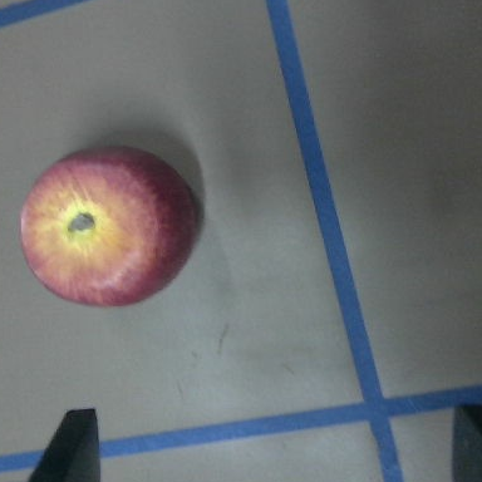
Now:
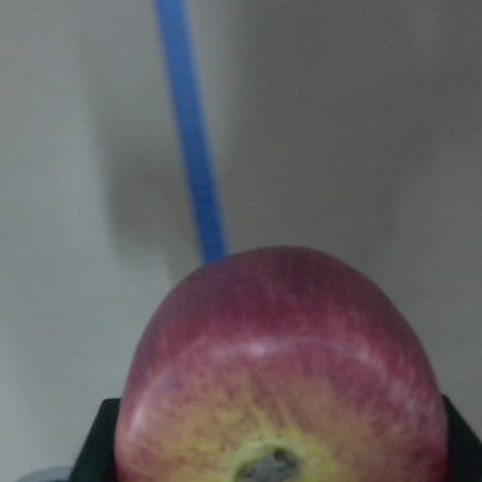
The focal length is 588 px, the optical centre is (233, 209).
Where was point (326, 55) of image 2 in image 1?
[360, 1]
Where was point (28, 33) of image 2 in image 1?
out of view
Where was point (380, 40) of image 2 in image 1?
out of view
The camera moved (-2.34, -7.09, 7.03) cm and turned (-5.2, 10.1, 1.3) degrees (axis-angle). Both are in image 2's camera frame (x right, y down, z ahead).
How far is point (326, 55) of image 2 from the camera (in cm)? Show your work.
In image 1: (360, 1)
Lens distortion: small
Corrected for the turn = (360, 1) rotated by (5.2, -10.1, -1.3) degrees = (252, -58)
Disparity in y = -58 - 55 = -113 px
Pixels from centre = -58 - 209 = -267 px
Depth = (focal length * move down - pixels from centre * move ahead) / disparity = (588 * (-7.09) - (-267) * 7.03) / (-113) = (-4168.92 - (-1877.01)) / (-113) = -2291.91 / (-113) = 20.3 cm
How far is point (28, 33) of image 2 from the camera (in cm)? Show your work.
In image 1: out of view, so can't triangulate
Depth ~ 19.8 cm
